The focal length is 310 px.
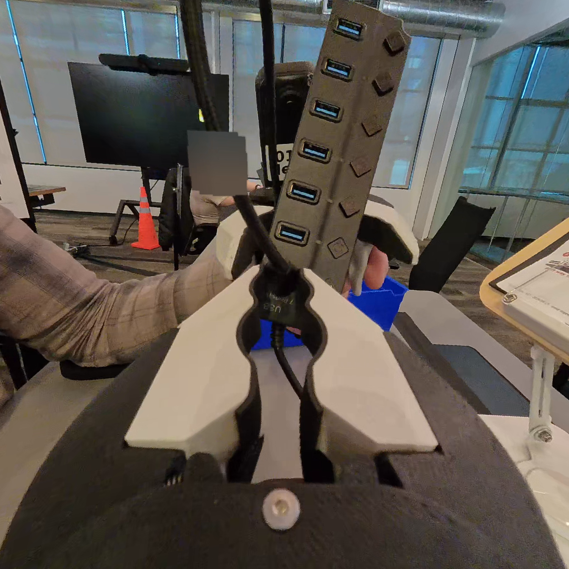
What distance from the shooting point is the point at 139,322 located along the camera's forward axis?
362 mm

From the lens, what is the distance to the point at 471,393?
44.2 cm

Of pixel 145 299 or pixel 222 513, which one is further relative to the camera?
pixel 145 299

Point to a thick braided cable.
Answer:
(260,233)

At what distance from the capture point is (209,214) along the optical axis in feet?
7.87

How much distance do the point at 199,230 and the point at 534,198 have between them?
4.46 m

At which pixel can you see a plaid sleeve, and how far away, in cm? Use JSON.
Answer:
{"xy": [34, 274], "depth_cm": 34.4}

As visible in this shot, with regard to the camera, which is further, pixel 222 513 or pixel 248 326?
pixel 248 326

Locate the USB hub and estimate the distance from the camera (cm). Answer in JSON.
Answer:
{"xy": [339, 148], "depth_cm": 15.1}

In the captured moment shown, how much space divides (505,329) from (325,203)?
2.82m

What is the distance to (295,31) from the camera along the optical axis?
14.152 ft

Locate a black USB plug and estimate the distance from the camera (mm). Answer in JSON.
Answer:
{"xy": [276, 304], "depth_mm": 143}

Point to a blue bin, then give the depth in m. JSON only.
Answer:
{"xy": [376, 302], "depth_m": 0.518}

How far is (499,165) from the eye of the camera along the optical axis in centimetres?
496.6

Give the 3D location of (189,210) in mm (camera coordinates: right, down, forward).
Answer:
(-702, -533, 2257)

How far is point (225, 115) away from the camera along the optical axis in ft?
11.53

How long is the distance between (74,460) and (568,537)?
395 mm

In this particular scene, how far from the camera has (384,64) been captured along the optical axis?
0.15 metres

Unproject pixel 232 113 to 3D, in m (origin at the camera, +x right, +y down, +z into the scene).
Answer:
(-0.799, -2.531, 4.670)

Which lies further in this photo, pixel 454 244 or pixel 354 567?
pixel 454 244

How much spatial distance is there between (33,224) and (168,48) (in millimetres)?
4816

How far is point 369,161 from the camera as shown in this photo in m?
0.15
